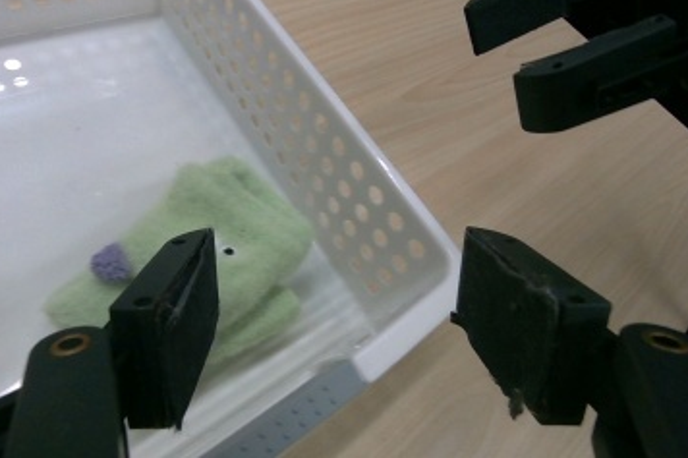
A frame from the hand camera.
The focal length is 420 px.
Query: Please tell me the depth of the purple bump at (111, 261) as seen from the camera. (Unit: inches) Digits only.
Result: 7
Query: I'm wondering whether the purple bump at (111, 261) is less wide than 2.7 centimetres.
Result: yes
